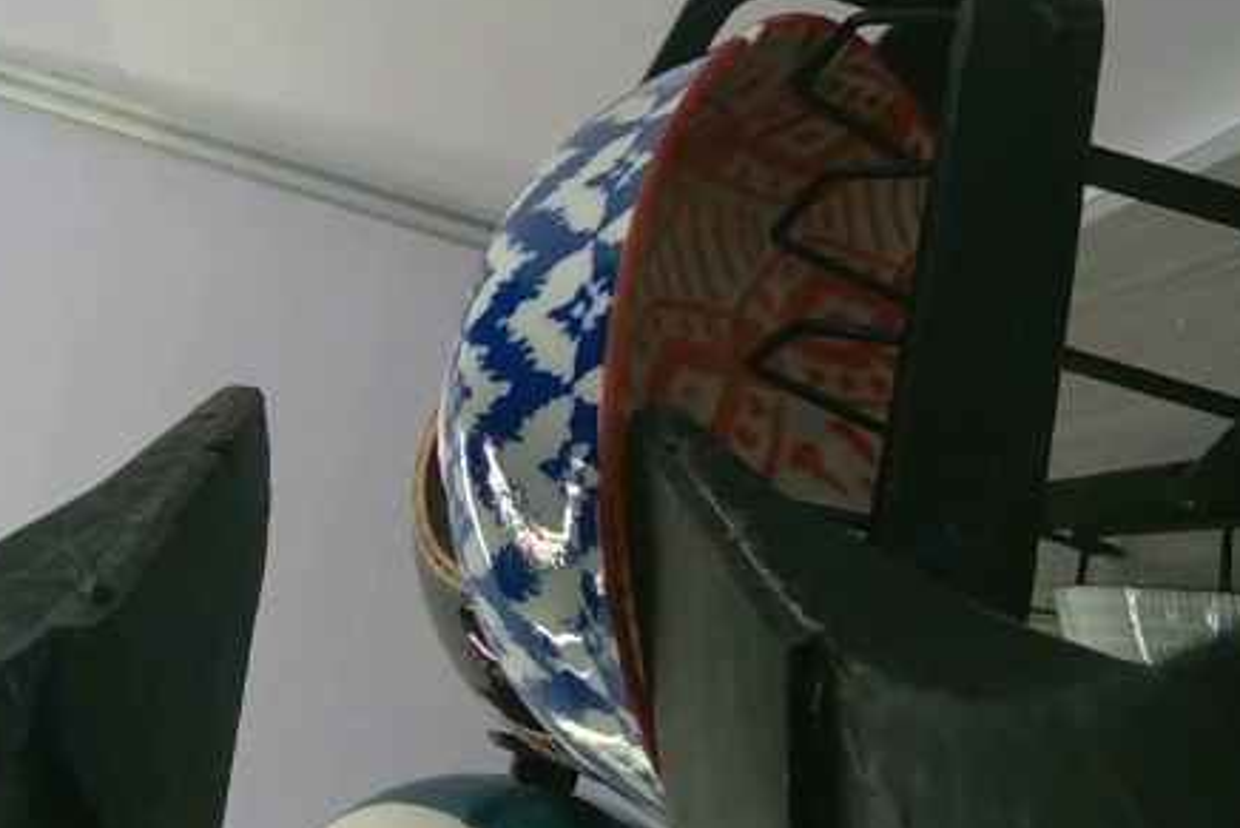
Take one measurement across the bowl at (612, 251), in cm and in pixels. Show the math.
Physical size ≈ 9.5 cm
Edges: (495, 653), (883, 60)
Apparent size = sqrt((883 - 495)^2 + (653 - 60)^2) = 709 px
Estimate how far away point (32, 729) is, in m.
0.064
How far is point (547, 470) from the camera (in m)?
0.141
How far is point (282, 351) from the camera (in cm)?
98.5
